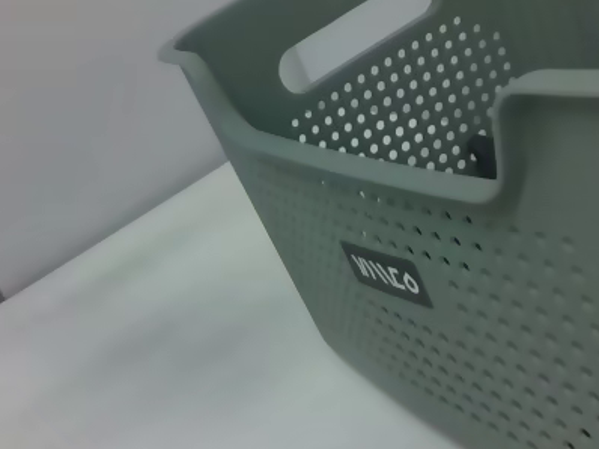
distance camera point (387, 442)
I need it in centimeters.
44.0 cm
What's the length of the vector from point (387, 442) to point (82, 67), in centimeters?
53.4 cm
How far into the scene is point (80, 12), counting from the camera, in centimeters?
83.3 cm
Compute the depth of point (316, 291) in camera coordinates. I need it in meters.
0.463 m
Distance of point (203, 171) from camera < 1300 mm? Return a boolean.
true
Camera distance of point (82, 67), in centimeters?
84.4 cm
